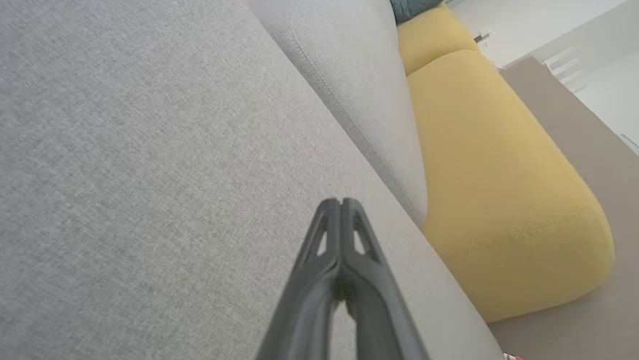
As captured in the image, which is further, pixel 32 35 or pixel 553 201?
pixel 553 201

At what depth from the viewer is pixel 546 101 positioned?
55.31 inches

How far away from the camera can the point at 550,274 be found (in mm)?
753

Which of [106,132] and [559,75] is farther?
[559,75]

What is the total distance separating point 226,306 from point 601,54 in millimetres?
2201

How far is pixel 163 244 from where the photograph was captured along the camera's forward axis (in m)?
0.177

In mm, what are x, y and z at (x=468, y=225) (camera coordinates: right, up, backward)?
(341, -104, -792)

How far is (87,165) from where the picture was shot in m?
0.162

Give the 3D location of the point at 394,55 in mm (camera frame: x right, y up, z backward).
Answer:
(280, 464, -1297)

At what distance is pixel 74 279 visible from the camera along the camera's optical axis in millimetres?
142

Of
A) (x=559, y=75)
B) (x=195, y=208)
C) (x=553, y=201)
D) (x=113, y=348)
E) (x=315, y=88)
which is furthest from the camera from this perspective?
(x=559, y=75)

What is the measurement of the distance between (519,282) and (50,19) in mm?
899

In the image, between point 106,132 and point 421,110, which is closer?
point 106,132

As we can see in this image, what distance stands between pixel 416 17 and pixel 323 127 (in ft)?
7.029

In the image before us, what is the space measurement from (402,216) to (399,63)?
106.9cm

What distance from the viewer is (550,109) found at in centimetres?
136.1

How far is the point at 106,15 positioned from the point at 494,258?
78.9 cm

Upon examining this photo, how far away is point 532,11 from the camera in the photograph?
202.9cm

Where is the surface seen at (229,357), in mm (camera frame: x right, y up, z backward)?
(-46, -91, -182)

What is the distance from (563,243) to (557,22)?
64.23 inches

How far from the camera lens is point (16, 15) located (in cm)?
16.5

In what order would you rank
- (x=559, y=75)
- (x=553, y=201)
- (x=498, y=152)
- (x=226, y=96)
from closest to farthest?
(x=226, y=96), (x=553, y=201), (x=498, y=152), (x=559, y=75)

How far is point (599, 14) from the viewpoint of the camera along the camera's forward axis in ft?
5.229
